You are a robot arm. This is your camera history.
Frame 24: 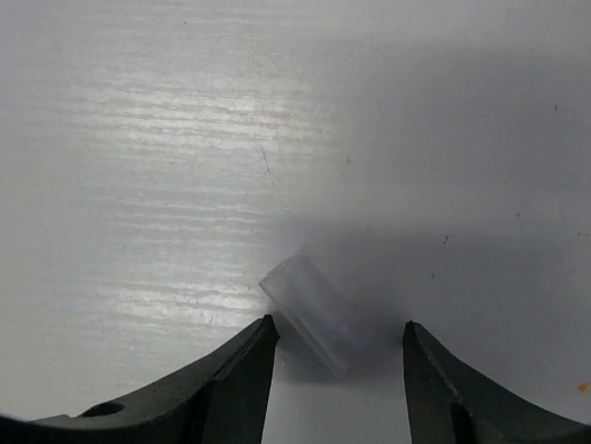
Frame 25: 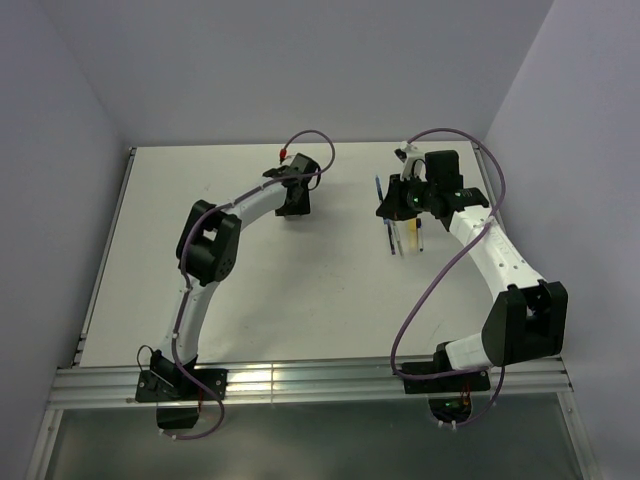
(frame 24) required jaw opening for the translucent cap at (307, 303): 20mm
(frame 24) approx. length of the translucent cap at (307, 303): 39mm
